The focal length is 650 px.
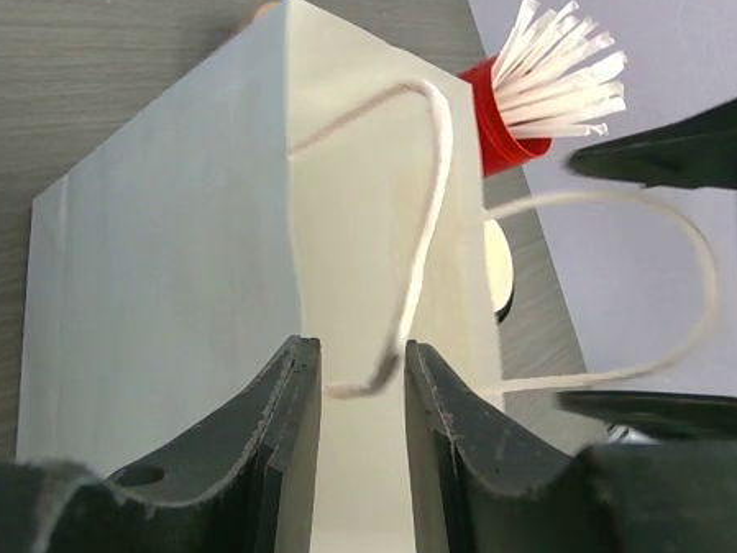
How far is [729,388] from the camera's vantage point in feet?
2.709

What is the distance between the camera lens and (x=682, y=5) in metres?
0.763

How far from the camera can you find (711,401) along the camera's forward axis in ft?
0.657

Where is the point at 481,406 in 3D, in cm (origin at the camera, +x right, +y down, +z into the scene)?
(1.7, 2.0, 9.9)

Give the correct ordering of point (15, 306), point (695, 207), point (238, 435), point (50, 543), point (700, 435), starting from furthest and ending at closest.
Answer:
point (695, 207) → point (15, 306) → point (700, 435) → point (238, 435) → point (50, 543)

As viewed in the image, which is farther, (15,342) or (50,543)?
(15,342)

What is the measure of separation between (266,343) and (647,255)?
0.757m

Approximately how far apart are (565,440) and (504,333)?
17.1 centimetres

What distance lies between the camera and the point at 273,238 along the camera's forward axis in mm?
220

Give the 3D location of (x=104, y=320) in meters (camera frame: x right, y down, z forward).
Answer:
(-0.124, 0.021, 0.304)

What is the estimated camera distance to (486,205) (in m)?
0.809

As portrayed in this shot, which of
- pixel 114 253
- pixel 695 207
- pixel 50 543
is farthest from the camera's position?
pixel 695 207

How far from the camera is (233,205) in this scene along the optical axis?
238mm

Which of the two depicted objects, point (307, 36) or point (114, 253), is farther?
point (114, 253)

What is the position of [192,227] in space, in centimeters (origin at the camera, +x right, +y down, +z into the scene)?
(-6.9, -1.9, 25.5)

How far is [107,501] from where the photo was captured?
0.124ft

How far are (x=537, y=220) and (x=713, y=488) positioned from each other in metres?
0.890

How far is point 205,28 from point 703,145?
446 millimetres

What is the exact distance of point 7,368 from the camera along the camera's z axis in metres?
0.386

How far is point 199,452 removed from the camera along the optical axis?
0.267 feet

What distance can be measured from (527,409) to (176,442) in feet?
2.396

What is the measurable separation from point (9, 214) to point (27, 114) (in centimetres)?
7.2

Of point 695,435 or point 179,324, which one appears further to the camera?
point 179,324
